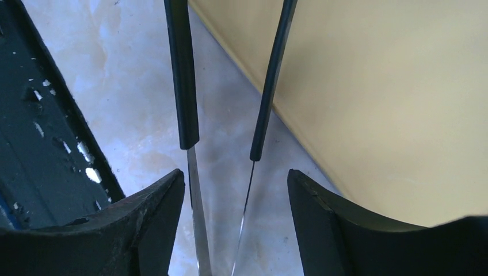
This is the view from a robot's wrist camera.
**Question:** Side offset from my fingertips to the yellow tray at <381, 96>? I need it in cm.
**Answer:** right 9.2

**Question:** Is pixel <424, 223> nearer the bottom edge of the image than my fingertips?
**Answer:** yes

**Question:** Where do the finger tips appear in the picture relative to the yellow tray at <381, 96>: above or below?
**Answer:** below

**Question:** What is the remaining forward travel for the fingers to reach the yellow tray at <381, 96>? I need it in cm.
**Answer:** 4.2

